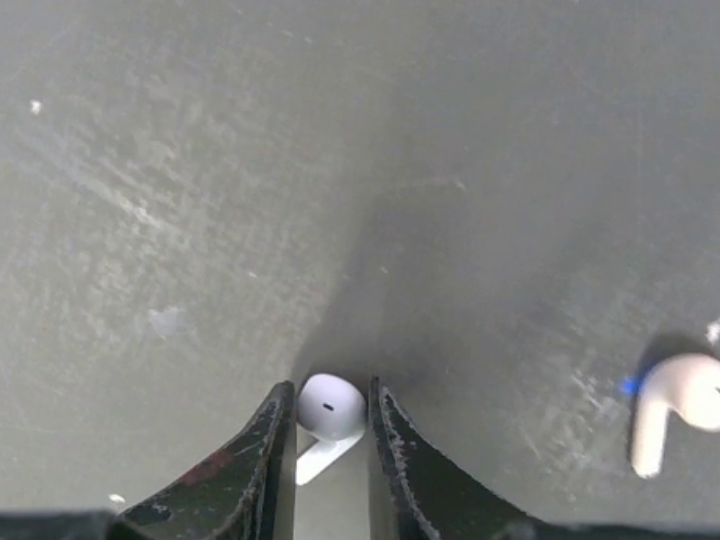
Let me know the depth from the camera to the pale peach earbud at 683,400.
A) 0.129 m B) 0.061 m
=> A) 0.129 m
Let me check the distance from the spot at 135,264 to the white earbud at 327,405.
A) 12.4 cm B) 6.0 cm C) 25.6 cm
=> B) 6.0 cm
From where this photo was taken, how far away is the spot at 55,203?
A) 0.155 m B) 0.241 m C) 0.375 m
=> A) 0.155 m
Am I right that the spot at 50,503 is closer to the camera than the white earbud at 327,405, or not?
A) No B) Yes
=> A) No
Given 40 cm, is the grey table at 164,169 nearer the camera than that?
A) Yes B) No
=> A) Yes
